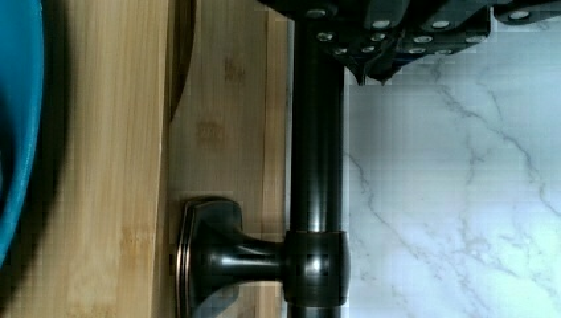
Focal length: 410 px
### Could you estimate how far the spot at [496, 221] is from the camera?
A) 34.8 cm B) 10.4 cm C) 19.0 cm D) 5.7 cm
C) 19.0 cm

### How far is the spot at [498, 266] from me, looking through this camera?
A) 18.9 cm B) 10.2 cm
A) 18.9 cm

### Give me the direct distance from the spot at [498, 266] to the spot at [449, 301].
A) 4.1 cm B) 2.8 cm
B) 2.8 cm

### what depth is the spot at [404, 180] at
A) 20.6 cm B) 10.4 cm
A) 20.6 cm

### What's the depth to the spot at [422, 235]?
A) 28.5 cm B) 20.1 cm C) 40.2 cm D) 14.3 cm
B) 20.1 cm

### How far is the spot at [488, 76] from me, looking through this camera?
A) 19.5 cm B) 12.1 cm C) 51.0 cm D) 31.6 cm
A) 19.5 cm

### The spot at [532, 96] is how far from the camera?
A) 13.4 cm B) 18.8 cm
B) 18.8 cm

